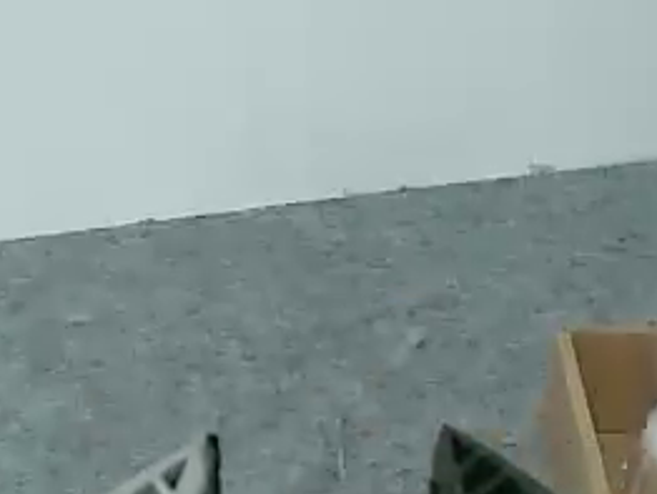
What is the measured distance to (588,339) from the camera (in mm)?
450

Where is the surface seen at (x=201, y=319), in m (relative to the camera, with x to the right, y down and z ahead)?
(-0.062, 0.036, 0.551)

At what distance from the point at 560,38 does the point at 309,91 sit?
0.470 ft

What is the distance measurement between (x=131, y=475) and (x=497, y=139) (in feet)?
1.029

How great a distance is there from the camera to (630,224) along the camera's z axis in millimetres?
615

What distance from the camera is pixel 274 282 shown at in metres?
0.578

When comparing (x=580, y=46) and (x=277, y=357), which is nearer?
(x=277, y=357)

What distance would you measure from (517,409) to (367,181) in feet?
0.704

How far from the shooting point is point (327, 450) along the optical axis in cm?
47.3

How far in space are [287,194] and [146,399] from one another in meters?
0.193

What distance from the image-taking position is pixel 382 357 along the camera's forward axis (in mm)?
523

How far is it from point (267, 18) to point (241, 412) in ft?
0.717

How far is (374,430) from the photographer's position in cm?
48.3

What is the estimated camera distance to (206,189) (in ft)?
2.132

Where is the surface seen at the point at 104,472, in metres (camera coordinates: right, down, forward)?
(-0.093, 0.093, 0.467)

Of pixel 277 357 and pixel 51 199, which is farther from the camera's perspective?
pixel 51 199

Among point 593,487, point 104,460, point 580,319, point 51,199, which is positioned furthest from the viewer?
point 51,199

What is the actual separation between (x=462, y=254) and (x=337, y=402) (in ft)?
0.437

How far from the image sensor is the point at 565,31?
0.632 m

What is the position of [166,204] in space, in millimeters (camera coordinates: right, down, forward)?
(-93, -24, 649)

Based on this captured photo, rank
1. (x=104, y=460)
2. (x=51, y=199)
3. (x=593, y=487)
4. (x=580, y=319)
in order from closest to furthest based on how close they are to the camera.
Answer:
(x=593, y=487) → (x=104, y=460) → (x=580, y=319) → (x=51, y=199)

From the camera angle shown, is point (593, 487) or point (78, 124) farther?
point (78, 124)

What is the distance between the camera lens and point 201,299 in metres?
0.565
